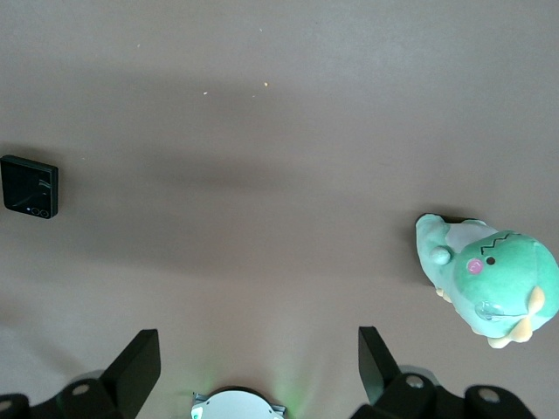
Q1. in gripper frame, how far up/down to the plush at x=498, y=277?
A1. You'd move 3.1 centimetres down.

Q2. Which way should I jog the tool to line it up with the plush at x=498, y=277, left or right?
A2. Pretty sure it's right.

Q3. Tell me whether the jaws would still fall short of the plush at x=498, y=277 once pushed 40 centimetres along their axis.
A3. no

